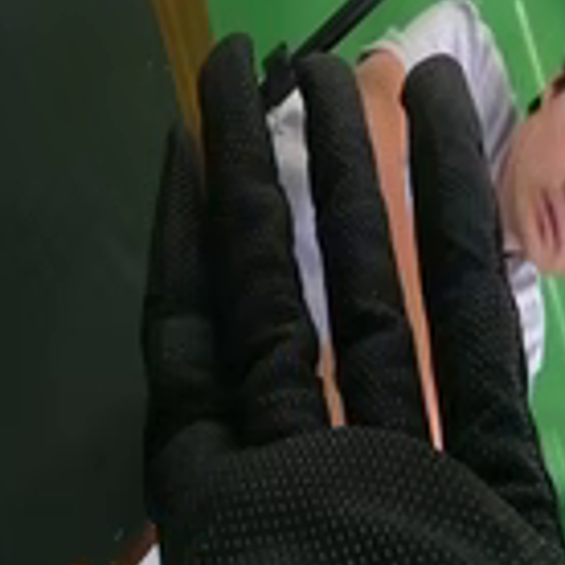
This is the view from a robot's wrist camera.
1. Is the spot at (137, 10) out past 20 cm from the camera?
Yes
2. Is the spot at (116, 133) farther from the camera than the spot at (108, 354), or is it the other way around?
The spot at (116, 133)
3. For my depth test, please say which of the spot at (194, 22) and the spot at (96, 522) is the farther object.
The spot at (194, 22)
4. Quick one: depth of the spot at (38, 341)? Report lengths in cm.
Approximately 21.8 cm
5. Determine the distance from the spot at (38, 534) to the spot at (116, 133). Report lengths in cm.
Approximately 14.6 cm
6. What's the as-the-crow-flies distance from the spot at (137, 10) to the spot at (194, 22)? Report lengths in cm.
Approximately 8.4 cm
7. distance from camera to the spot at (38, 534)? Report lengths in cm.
Approximately 19.7 cm
